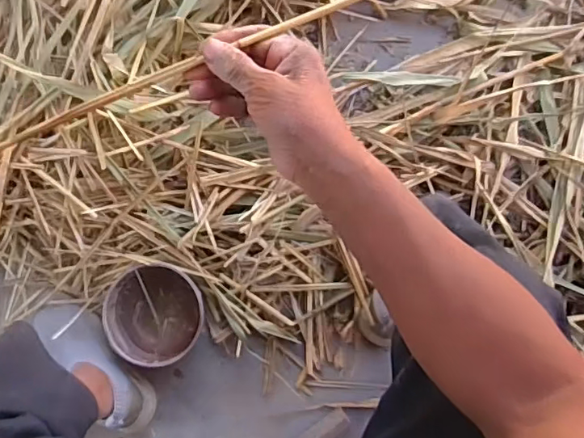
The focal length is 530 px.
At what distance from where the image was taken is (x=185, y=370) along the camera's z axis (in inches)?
35.93

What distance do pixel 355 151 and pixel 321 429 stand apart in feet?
2.15

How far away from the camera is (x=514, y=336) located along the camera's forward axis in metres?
0.35

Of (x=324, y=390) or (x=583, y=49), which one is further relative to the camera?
(x=583, y=49)

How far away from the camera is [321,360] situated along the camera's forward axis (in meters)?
0.90

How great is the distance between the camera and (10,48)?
2.600 ft

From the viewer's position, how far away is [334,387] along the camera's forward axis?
89.5cm

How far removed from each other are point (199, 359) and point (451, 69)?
683mm

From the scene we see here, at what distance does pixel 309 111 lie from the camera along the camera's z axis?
36.0 cm

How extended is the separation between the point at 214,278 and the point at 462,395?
550mm

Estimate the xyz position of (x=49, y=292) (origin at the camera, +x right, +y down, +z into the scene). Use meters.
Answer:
(-0.426, 0.130, 0.903)

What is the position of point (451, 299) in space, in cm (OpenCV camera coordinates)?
(10.7, 5.4, 36.3)

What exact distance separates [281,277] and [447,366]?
20.28 inches

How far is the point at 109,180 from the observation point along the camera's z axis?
842mm

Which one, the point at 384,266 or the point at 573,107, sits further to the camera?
the point at 573,107

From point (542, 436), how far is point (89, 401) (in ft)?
1.90

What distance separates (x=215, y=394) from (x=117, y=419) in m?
0.18

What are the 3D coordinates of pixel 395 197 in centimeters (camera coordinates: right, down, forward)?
(7.0, -1.5, 36.2)

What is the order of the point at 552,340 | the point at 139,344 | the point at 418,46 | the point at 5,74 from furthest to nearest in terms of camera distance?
the point at 418,46
the point at 139,344
the point at 5,74
the point at 552,340

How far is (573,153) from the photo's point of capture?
0.89 meters

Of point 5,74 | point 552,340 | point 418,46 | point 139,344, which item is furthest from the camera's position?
point 418,46

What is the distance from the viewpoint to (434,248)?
14.10 inches

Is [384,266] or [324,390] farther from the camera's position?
[324,390]
